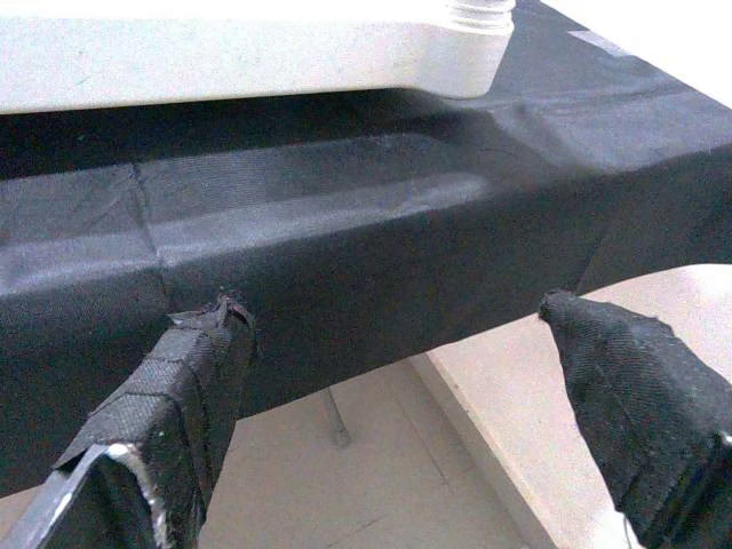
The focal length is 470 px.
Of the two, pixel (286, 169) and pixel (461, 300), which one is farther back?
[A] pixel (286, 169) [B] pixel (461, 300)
B
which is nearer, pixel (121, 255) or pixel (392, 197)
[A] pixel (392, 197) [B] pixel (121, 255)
B
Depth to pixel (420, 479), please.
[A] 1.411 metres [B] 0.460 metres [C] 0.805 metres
C
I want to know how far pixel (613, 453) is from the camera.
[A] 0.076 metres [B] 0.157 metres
A
